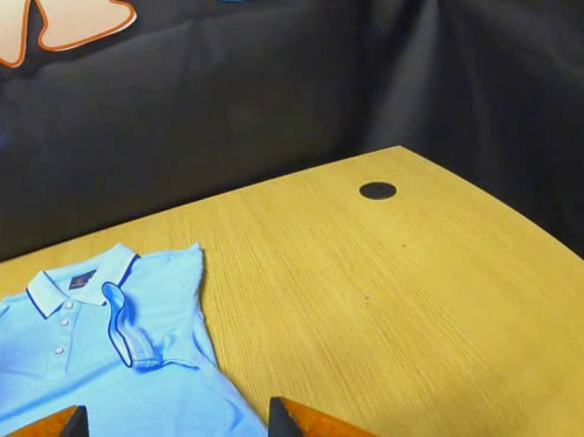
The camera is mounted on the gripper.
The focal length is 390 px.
How far away from the viewer does the wooden table at (x=476, y=312) sit?
(A) 20 centimetres
(B) 12 centimetres
(C) 33 centimetres
(D) 53 centimetres
(C)
When you look at this photo, can you tell me which of the two, point (x=446, y=85) or point (x=236, y=71), is positioned farther away from the camera that took it?
(A) point (x=236, y=71)
(B) point (x=446, y=85)
(B)
How far does point (x=165, y=109) lie from the point of view of this shot?
(A) 88 centimetres
(B) 143 centimetres
(C) 54 centimetres
(C)
Point (x=430, y=381) or point (x=316, y=89), farther from camera?
(A) point (x=316, y=89)
(B) point (x=430, y=381)
(A)
Which is nearest the camera out of point (x=370, y=64) and point (x=15, y=317)?
(A) point (x=15, y=317)
(B) point (x=370, y=64)
(A)
Work out how far point (x=446, y=85) is from the wooden table at (x=476, y=312).
(A) 64 centimetres
(B) 105 centimetres
(C) 39 centimetres
(A)
dist point (x=370, y=64) to point (x=316, y=89)?
(A) 6 centimetres
(B) 14 centimetres
(C) 1 centimetre
(D) 3 centimetres
(B)
